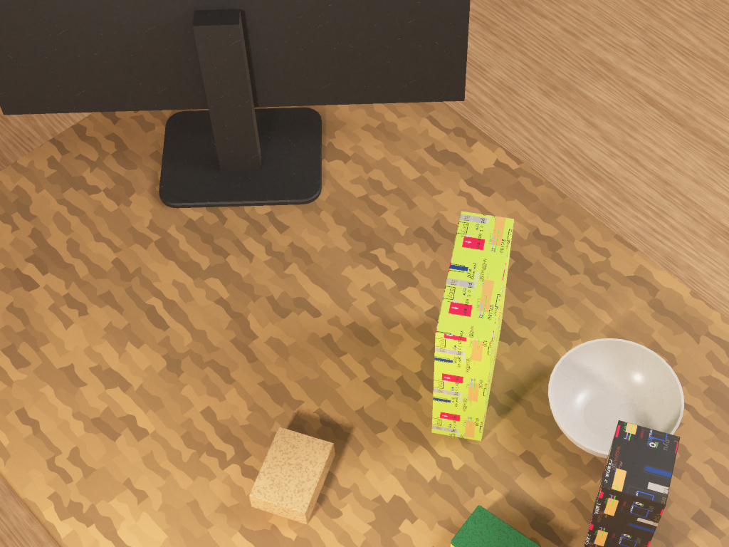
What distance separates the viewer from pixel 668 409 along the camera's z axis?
1.435 meters

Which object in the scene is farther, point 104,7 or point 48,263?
point 48,263

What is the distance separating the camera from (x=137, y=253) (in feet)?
5.318

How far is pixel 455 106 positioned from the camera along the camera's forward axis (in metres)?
2.582

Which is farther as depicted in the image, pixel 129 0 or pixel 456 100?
pixel 456 100

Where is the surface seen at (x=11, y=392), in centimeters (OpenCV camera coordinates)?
(-43.0, 14.5, 150.5)

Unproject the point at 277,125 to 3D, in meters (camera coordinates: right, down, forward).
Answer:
(-0.122, -0.207, 1.728)

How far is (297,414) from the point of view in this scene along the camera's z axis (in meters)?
1.477

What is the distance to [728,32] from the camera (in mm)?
2684

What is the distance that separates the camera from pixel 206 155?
1.701 metres

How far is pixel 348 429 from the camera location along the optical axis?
4.803 feet

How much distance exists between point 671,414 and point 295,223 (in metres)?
0.546

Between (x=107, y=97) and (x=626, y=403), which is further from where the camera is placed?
(x=107, y=97)

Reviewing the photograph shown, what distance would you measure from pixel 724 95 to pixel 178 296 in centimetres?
146.4

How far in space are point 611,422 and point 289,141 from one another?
1.942ft

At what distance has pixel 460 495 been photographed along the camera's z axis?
4.632 ft

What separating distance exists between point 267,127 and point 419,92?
246mm
